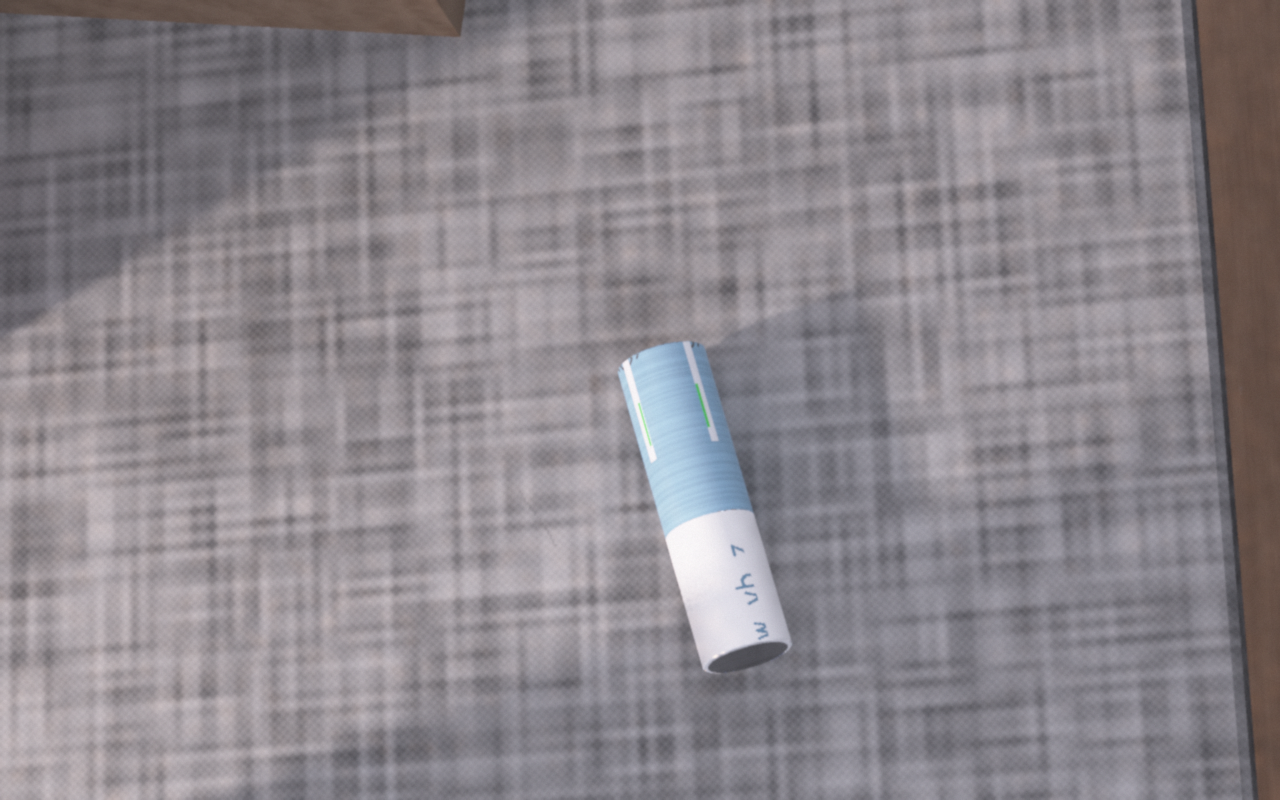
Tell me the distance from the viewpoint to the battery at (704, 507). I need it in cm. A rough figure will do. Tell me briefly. The battery at (704, 507) sits about 83 centimetres away.
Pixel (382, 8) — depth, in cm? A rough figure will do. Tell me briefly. That's 88 centimetres.
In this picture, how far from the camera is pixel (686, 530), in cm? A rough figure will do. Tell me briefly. It's about 83 centimetres away.
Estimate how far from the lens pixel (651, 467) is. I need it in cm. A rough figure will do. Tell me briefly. Close to 84 centimetres.
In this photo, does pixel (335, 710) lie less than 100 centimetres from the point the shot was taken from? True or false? true
